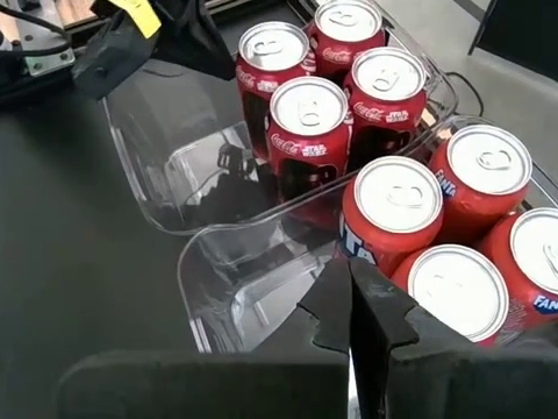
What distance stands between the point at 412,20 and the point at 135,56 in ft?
6.16

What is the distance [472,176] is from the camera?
219 millimetres

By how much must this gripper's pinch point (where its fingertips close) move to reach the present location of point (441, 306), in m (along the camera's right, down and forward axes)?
(0.065, 0.031, 0.081)

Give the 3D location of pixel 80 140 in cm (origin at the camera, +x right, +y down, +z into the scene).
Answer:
(-21.9, -7.7, 43.6)

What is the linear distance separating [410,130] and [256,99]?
0.399 feet

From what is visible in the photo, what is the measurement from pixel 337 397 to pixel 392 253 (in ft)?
0.62

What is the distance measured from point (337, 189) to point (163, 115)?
0.855 feet

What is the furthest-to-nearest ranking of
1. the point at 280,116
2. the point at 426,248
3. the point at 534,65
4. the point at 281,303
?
the point at 534,65 > the point at 281,303 > the point at 280,116 > the point at 426,248

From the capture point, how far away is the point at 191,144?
42.3cm

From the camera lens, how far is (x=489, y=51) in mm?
1592

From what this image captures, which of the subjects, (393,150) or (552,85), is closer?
(393,150)

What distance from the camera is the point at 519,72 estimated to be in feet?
5.11

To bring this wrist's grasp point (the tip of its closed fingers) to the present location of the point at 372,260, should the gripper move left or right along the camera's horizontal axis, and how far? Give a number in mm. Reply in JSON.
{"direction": "right", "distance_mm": 38}

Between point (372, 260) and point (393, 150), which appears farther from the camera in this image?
point (393, 150)

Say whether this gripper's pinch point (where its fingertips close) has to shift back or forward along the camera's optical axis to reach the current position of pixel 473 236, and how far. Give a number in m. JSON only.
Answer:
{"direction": "forward", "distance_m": 0.131}

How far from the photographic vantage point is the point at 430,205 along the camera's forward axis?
0.727ft

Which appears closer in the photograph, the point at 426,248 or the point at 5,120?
the point at 426,248

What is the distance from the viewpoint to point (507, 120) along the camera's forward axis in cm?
143.7

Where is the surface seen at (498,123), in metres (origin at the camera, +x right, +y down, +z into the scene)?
(0.868, -0.339, 1.431)

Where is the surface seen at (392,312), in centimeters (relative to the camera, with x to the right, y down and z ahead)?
(2.2, 2.0, 7.1)

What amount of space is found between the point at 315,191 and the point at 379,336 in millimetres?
214

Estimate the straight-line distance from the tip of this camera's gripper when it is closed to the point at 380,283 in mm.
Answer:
24

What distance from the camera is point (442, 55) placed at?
163.3cm

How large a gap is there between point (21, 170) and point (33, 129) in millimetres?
56

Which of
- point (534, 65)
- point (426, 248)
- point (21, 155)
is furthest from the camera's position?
point (534, 65)

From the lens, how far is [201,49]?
0.968 ft

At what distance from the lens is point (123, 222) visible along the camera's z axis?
38.3 centimetres
